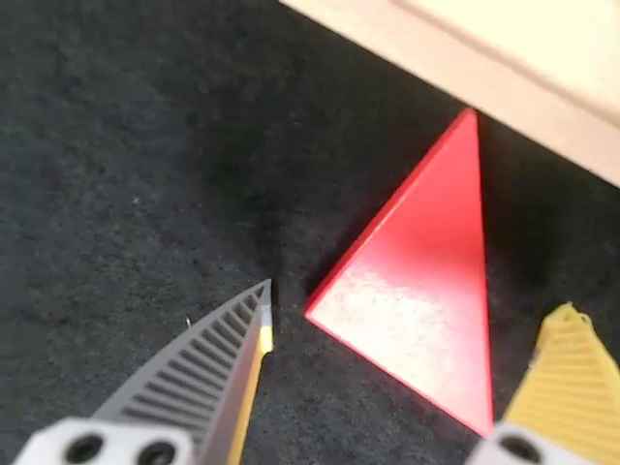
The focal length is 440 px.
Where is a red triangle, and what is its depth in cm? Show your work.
Location: (403, 297)
Opposite edges: (324, 280), (484, 271)
Apparent span = √((484 - 324)² + (280 - 271)²) = 160 px
True span ≈ 4.3 cm
Distance from the camera = focal length · true span / apparent span = 440 · 4.3 / 160 = 11.8 cm
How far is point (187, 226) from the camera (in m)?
0.129
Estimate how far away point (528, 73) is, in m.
0.099
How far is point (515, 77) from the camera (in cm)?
9.9
